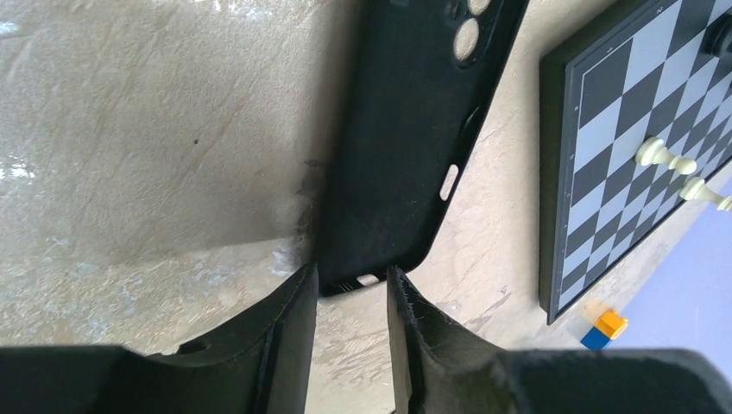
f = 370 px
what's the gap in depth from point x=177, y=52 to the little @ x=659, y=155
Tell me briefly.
That's about 15.5 cm.
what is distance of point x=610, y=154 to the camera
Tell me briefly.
Close to 24.0 cm.
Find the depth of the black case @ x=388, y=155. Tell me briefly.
It's roughly 15.9 cm from the lens.
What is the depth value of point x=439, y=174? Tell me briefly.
Looks like 18.4 cm.
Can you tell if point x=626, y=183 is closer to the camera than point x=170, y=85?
no
